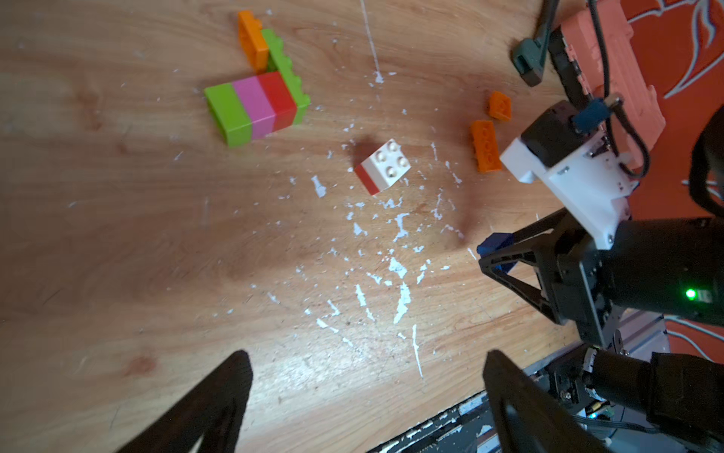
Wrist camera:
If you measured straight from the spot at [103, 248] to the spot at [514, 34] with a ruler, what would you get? 570 millimeters
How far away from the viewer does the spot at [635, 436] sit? 423 millimeters
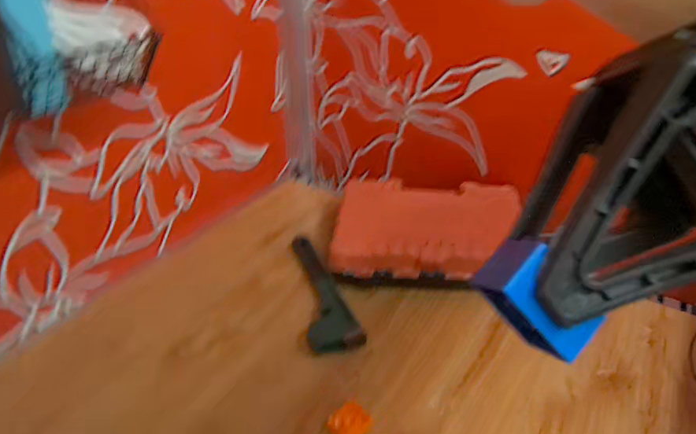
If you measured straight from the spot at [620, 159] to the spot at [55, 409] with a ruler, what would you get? 598 millimeters
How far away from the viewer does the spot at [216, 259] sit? 783 millimeters
